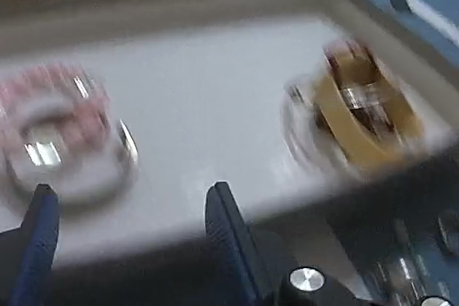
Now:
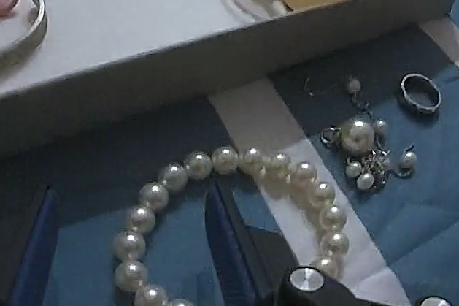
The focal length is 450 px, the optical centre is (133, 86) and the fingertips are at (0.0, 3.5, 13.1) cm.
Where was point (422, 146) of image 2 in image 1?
[454, 282]
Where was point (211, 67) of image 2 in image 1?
[285, 218]
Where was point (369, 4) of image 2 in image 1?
[421, 157]
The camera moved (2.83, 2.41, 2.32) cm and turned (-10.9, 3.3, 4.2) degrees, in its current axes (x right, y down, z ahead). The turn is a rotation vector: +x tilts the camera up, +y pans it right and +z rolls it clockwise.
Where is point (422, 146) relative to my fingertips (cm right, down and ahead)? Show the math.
In image 1: (454, 282)
Lens distortion: too large to triangulate
Depth by eye ≈ 15.3 cm
Right of the camera ≈ 11.7 cm
Down from the camera ≈ 2.4 cm
Offset = (right, down, depth) − fingertips = (11.7, 2.4, 15.3) − (0.0, 3.5, 13.1) = (11.7, -1.1, 2.2) cm
Between the fingers? no
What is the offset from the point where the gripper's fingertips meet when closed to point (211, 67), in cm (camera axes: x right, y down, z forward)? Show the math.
In image 1: (285, 218)
Lens distortion: too large to triangulate
Depth by eye ≈ 15.9 cm
Right of the camera = (x − centre x) × depth / focal length = (211 − 133) × 15.9 / 450 = 2.8 cm
Down from the camera = (y − centre y) × depth / focal length = (67 − 86) × 15.9 / 450 = -0.7 cm
Offset = (right, down, depth) − fingertips = (2.8, -0.7, 15.9) − (0.0, 3.5, 13.1) = (2.8, -4.2, 2.8) cm
Between the fingers? no
